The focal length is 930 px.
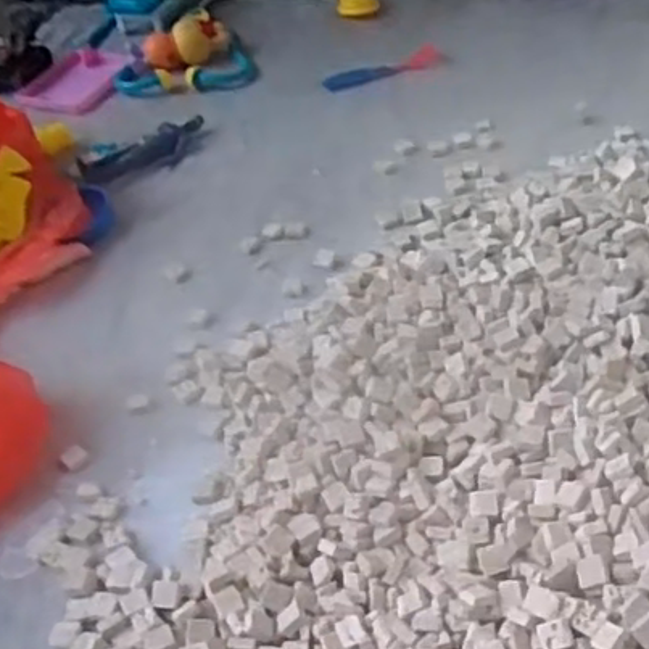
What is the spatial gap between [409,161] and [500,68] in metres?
0.170

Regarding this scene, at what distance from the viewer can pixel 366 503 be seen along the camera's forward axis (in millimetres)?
560

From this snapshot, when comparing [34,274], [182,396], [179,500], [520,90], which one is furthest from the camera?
[520,90]

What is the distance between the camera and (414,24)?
42.54 inches

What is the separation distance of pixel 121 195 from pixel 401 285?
314 mm

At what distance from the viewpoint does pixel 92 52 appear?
110.2 cm

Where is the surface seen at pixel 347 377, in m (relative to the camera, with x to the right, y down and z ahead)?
(0.016, 0.037, 0.631)

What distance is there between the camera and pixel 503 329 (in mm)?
626

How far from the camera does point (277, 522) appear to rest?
56.6cm

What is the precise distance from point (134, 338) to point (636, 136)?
1.540 ft

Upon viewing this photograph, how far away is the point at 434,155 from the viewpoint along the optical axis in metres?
0.875

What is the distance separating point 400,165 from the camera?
87.3 centimetres

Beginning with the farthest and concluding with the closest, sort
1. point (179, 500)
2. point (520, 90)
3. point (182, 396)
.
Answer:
1. point (520, 90)
2. point (182, 396)
3. point (179, 500)

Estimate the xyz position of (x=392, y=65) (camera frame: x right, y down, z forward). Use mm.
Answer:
(75, -264, 1012)

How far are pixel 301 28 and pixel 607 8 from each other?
33.8cm

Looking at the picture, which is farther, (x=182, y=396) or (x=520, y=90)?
(x=520, y=90)

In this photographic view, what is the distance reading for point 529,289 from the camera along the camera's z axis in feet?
2.119

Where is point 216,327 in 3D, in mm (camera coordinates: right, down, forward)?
(-80, 5, 742)

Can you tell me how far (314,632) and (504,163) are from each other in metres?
0.493

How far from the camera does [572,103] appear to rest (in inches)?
35.31

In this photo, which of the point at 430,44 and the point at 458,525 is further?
the point at 430,44

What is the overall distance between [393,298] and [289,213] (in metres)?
0.197
